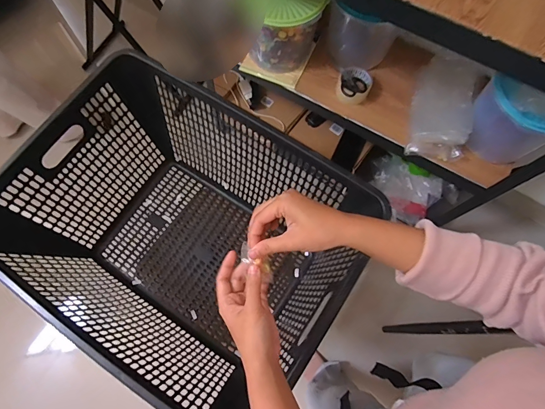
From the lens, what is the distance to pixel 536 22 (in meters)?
0.588

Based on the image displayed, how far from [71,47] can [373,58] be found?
2245 millimetres

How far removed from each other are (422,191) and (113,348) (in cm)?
109.4

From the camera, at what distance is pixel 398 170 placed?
1276mm

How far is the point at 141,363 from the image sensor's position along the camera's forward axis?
51.3 cm

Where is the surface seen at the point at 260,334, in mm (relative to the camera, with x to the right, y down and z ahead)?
(-13, 140, 371)

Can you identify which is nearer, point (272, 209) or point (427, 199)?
point (272, 209)

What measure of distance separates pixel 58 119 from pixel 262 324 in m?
0.513

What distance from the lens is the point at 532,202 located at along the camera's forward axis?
4.484 ft

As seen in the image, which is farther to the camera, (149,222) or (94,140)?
(149,222)

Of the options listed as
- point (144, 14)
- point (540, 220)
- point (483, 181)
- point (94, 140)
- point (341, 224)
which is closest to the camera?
point (341, 224)

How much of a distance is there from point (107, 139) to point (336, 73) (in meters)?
0.626

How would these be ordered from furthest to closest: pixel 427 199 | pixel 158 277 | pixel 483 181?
1. pixel 427 199
2. pixel 483 181
3. pixel 158 277

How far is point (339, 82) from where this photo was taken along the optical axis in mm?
936

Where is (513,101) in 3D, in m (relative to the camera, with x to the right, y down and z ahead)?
(0.473, -0.202, 0.712)

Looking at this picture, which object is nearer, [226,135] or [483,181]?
[226,135]

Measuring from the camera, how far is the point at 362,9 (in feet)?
2.299

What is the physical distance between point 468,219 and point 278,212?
1.407 m

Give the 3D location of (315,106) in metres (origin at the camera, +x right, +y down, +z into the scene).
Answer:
(0.118, -0.276, 0.993)

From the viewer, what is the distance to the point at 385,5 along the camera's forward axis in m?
0.645

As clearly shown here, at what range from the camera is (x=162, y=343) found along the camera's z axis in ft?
2.084

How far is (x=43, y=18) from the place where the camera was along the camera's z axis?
2162 mm

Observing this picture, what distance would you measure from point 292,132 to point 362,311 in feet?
2.280
